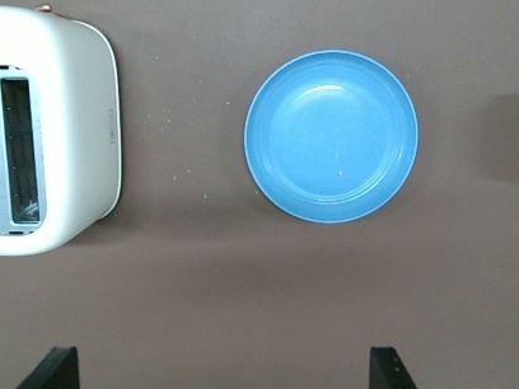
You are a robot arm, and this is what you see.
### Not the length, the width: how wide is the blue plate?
19.9 cm

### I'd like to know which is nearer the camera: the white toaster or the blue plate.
the white toaster

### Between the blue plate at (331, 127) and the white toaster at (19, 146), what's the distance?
33.2 cm

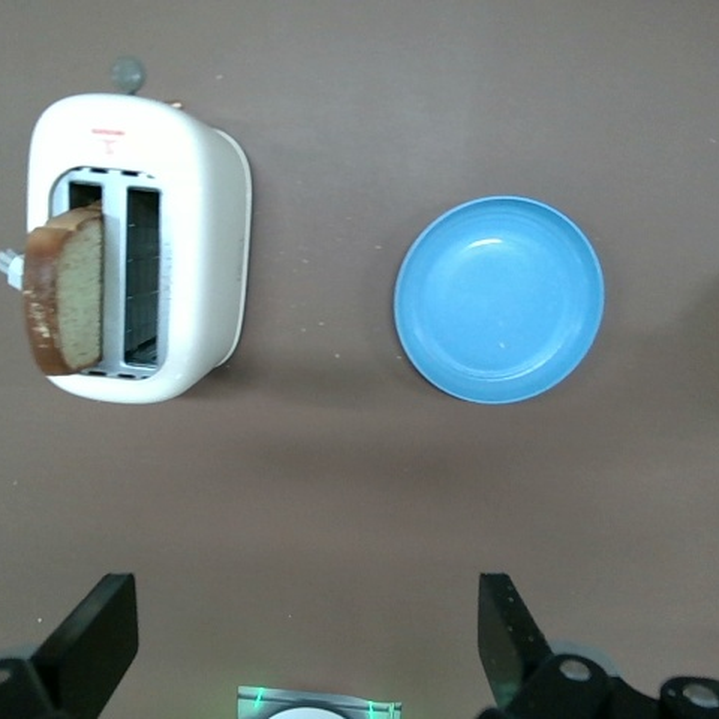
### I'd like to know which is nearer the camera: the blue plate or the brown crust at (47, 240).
the brown crust

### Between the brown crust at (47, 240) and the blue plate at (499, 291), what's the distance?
39.6 cm

